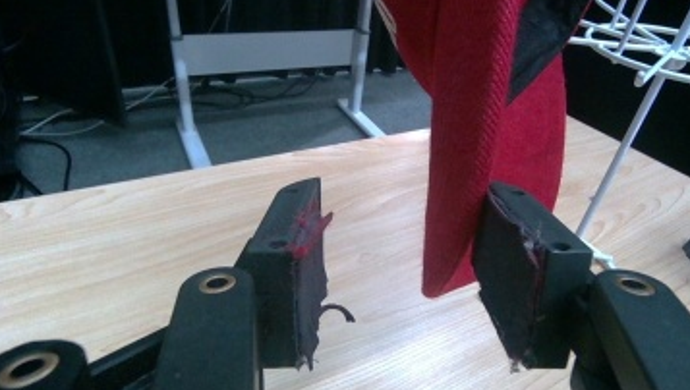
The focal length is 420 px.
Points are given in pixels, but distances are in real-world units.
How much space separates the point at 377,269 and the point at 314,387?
0.119m

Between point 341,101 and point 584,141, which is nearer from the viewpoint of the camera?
point 584,141

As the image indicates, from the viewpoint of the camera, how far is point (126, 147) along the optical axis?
1.619 meters

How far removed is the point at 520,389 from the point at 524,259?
0.252m

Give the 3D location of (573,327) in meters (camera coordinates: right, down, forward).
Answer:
(0.040, 0.023, 0.071)

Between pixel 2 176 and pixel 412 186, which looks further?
pixel 2 176

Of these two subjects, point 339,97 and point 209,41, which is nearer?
point 209,41

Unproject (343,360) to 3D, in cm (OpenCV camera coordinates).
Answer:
(-0.1, 11.3, 28.5)

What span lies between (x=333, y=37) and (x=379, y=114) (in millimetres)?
497

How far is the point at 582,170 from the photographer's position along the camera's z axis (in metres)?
0.538

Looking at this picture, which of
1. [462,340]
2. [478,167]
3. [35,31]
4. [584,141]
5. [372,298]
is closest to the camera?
[478,167]

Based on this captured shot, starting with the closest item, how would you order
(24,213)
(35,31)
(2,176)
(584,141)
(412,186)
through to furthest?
(24,213) < (412,186) < (584,141) < (2,176) < (35,31)

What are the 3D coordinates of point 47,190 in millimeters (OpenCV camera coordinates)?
(-949, -15, 1370)

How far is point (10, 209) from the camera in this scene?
382 mm

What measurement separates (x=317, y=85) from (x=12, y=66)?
1.299 metres

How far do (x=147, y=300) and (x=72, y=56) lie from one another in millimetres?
1461

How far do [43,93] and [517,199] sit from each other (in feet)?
6.518

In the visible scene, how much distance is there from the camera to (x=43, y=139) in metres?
1.600

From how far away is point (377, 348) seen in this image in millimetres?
295

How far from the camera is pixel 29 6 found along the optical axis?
55.68 inches

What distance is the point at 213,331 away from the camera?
2.33 inches

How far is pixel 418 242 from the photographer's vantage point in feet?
1.295

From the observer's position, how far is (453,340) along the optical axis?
0.999ft
